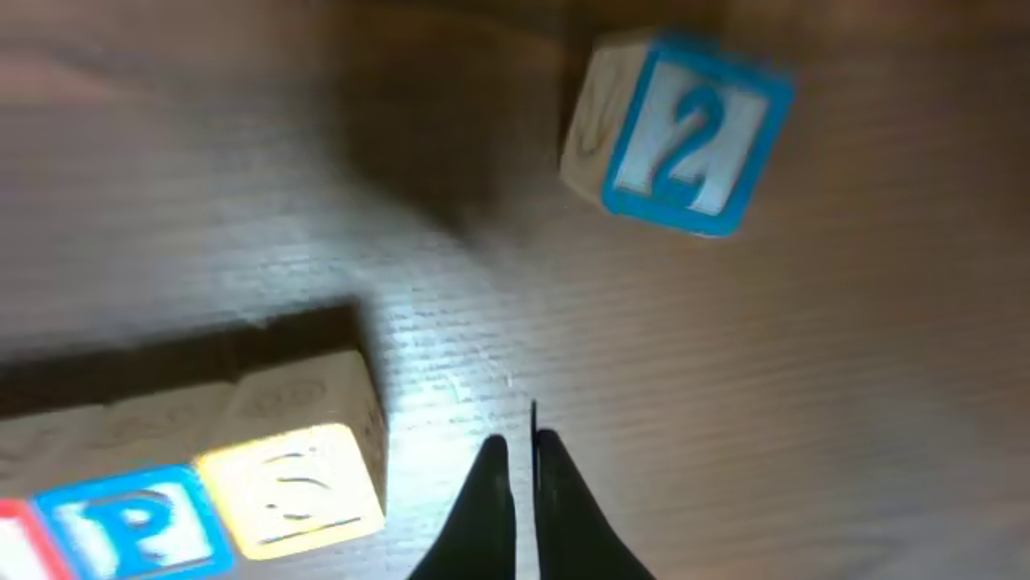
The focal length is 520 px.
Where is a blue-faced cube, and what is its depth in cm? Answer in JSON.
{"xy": [681, 110], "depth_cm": 9.2}
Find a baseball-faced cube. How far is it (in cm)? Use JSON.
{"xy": [134, 526], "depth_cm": 10.3}
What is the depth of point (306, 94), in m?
0.107
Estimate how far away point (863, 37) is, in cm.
12.4
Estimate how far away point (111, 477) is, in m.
0.098
